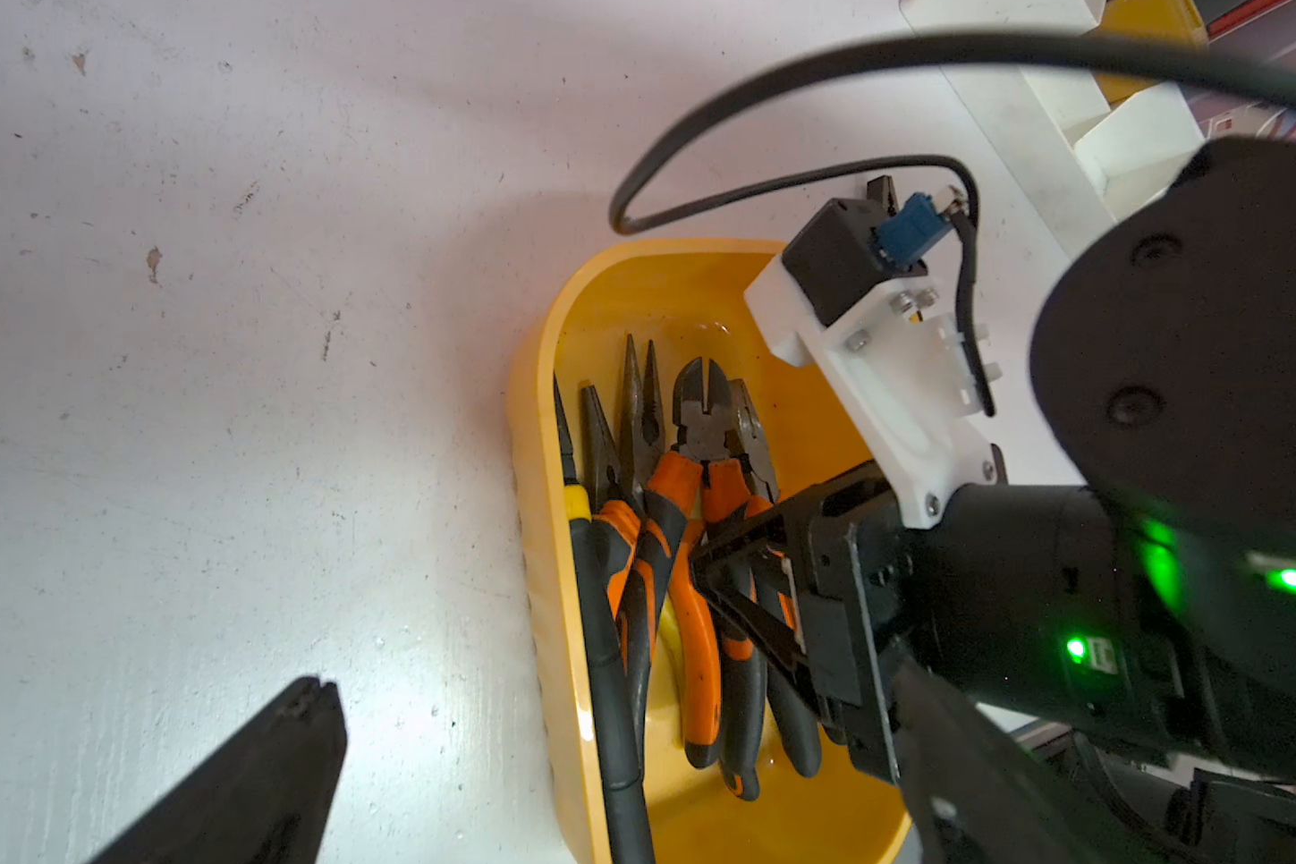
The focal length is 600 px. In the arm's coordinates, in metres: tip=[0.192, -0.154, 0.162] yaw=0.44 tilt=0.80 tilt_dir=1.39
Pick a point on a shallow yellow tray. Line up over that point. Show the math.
Shallow yellow tray: at (791, 852)
Spot straight below the gripper: (404, 577)
Error right in the image ≈ 0.150 m
Error up in the image ≈ -0.109 m
Image right, in the arm's axes = (cos(yaw), sin(yaw)) = (cos(0.44), sin(0.44)) = (0.905, 0.426)
Image up, in the arm's axes = (-sin(yaw), cos(yaw)) = (-0.426, 0.905)
Move = error right * image right + error up * image up = 0.150 * (0.905, 0.426) + (-0.109) * (-0.426, 0.905) = (0.182, -0.035) m
Goal = tip + move = (0.192, -0.154) + (0.182, -0.035) = (0.374, -0.189) m
Length of the move = sqrt(0.182^2 + (-0.035)^2) = 0.185 m
Already lined up (within 0.02 m)? 0.185 >= 0.02, so no
